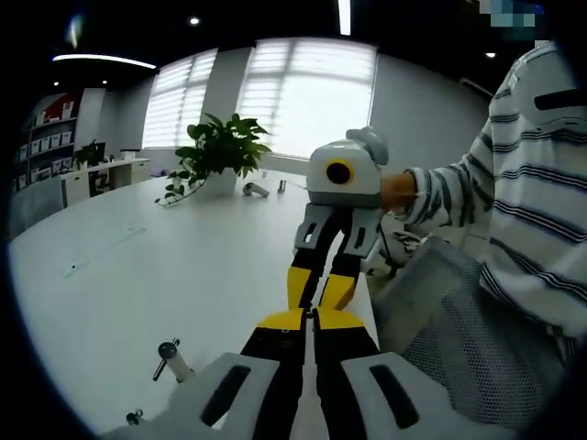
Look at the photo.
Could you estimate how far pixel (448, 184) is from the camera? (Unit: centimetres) Approx. 25 centimetres
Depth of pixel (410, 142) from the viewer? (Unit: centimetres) Approx. 201 centimetres
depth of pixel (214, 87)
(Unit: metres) Approx. 2.11 metres
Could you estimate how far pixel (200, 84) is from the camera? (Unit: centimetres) Approx. 217 centimetres
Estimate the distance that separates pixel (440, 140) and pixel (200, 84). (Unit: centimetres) Approx. 364 centimetres
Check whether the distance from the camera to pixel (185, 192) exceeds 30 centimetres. Yes
